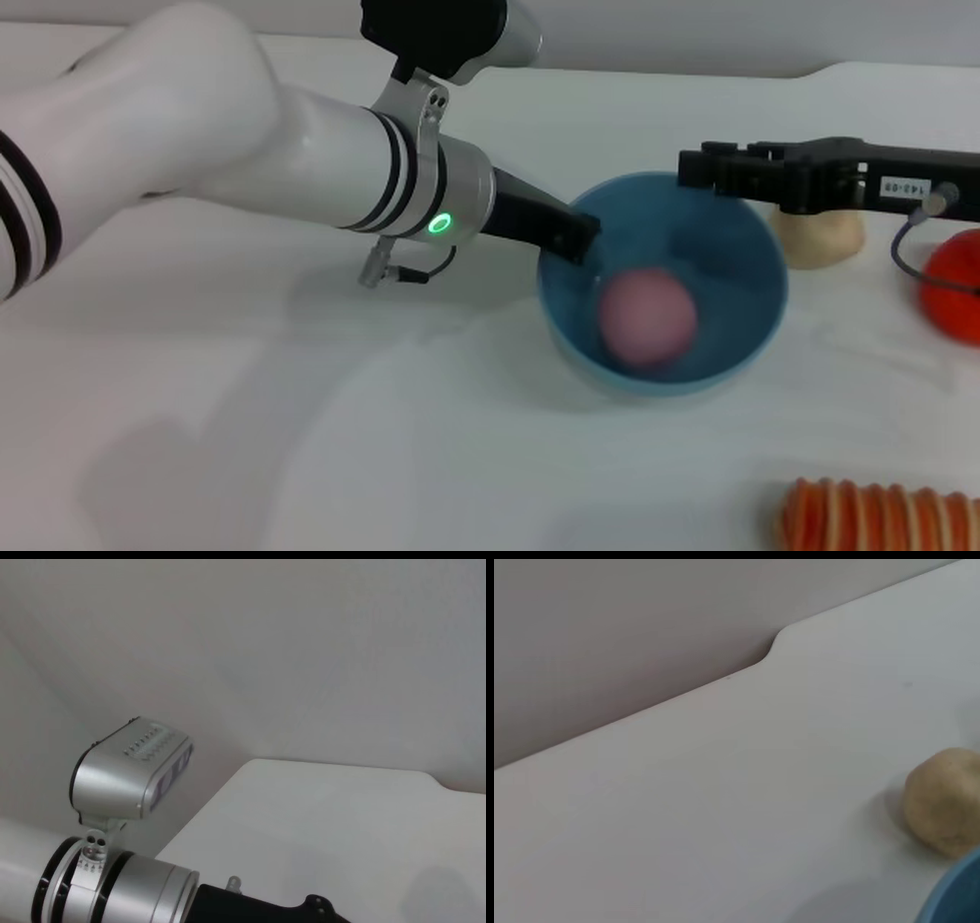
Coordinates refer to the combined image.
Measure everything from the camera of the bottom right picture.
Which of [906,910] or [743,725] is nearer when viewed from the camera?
[906,910]

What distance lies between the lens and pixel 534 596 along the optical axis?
28.8 centimetres

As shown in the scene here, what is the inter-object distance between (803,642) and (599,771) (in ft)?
0.669

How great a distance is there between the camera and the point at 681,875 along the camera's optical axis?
0.935ft

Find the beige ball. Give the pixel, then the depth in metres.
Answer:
[962,799], 0.300 metres

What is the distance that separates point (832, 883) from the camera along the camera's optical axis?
29.7 centimetres

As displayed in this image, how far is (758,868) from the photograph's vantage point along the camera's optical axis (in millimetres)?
296

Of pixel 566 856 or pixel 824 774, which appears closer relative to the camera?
pixel 566 856

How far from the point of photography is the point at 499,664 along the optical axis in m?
0.299

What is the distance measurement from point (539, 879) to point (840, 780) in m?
0.182

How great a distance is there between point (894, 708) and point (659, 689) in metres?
0.168

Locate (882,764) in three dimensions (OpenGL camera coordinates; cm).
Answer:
(9.4, -1.5, -36.8)

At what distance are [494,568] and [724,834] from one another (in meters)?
0.171

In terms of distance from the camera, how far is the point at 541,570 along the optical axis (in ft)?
0.925

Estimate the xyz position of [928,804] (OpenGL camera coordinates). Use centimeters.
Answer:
(10.3, -3.4, -30.7)

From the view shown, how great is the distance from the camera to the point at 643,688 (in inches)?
15.27

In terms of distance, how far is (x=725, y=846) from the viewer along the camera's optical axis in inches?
11.87
